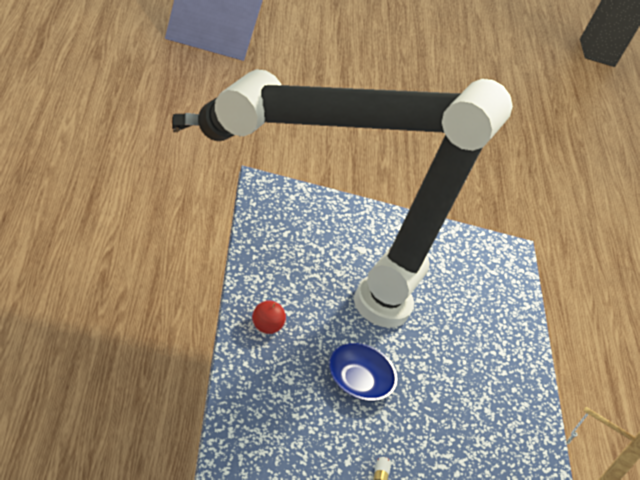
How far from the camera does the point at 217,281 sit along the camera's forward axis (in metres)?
3.015

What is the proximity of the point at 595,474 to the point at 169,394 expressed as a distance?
120.1 centimetres

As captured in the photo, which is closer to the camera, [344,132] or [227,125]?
[227,125]

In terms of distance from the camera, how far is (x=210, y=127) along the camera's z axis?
2.095 m

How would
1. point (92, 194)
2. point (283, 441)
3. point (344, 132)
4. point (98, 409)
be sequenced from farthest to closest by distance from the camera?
1. point (344, 132)
2. point (92, 194)
3. point (98, 409)
4. point (283, 441)

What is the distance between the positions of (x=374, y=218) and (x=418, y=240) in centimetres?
38.7

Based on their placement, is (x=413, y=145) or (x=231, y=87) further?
(x=413, y=145)

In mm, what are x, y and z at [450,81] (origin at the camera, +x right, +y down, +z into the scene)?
(515, -625, 4165)

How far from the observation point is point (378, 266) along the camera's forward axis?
2114mm

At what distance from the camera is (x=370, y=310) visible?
2.170 meters

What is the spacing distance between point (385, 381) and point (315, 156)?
5.251 ft

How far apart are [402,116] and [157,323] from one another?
1197 mm

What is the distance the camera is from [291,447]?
190.5cm

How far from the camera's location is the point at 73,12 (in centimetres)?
373.0

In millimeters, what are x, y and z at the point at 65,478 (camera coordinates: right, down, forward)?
(-586, 549, 2429)

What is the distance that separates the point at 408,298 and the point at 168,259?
1010mm

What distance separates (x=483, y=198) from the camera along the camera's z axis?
368.2cm

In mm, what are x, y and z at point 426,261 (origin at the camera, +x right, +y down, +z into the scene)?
(219, 44, 2169)

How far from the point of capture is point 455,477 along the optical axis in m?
1.970

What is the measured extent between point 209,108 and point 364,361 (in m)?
0.589

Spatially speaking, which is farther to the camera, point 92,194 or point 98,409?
point 92,194

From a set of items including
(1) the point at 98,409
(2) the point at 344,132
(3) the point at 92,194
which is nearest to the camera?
(1) the point at 98,409

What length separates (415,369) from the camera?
7.002ft
